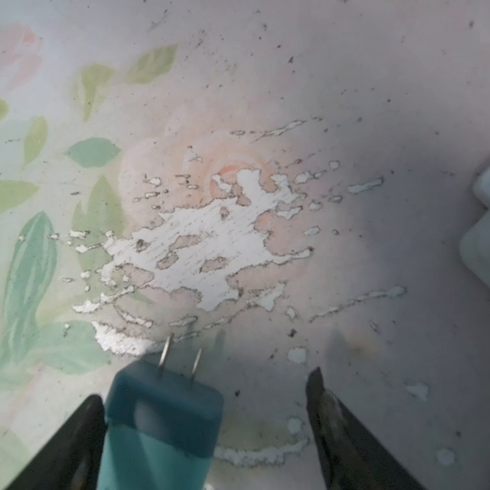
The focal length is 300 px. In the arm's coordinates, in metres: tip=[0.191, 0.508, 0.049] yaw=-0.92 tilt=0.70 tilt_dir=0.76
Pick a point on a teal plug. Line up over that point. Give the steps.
Teal plug: pixel (163, 418)
Going straight down, the gripper lands at: (206, 397)
Error right in the picture ≈ -0.014 m
Error up in the picture ≈ -0.005 m
Picture right, in the arm's axes = (cos(yaw), sin(yaw)) = (cos(-0.92), sin(-0.92)) = (0.606, -0.796)
Picture up, in the arm's axes = (-sin(yaw), cos(yaw)) = (0.796, 0.606)
Move = error right · picture right + error up · picture up = -0.014 · (0.606, -0.796) + (-0.005) · (0.796, 0.606) = (-0.012, 0.008) m
New position = tip + move = (0.191, 0.508) + (-0.012, 0.008) = (0.179, 0.516) m
Length of the move = √((-0.012)² + 0.008²) = 0.014 m
Lined up before the move (within 0.02 m)? 0.014 < 0.02, so yes
